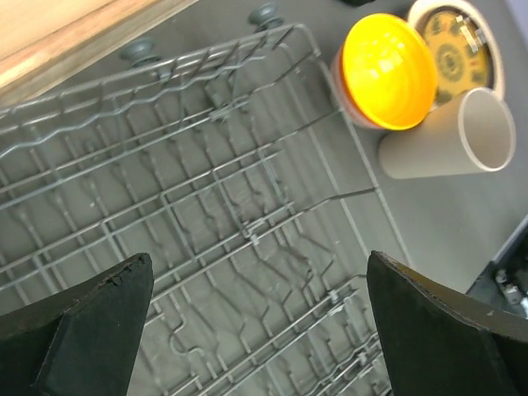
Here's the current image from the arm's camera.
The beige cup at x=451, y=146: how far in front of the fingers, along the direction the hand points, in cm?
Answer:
21.1 centimeters.
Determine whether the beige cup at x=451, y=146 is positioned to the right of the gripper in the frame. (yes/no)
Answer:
yes
